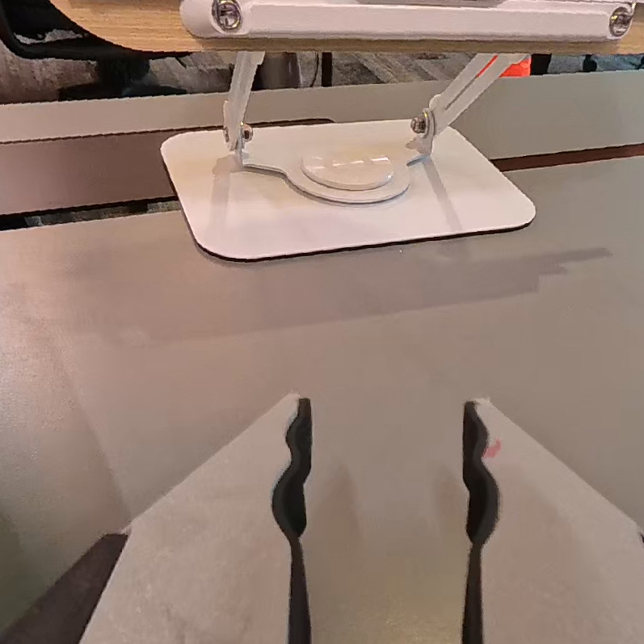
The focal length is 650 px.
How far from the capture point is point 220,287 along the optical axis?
14.63 inches

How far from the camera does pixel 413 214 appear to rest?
0.44m

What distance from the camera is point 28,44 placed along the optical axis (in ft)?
6.20

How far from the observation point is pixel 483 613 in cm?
7.3

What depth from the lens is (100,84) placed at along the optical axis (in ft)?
7.80

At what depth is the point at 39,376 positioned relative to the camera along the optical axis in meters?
0.31

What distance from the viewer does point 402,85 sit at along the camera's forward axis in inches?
25.16
